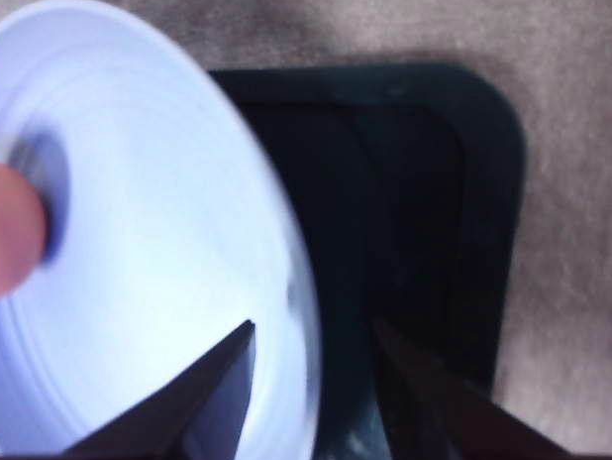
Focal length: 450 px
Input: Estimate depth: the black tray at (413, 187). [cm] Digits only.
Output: 11.6
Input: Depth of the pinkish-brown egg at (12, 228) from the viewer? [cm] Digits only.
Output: 18.1
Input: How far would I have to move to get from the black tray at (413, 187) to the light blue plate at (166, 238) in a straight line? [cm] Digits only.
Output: 8.9
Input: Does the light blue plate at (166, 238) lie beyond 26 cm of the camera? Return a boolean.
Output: False
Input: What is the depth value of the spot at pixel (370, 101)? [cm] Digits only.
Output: 11.6
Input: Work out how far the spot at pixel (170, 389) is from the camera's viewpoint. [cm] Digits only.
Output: 8.5
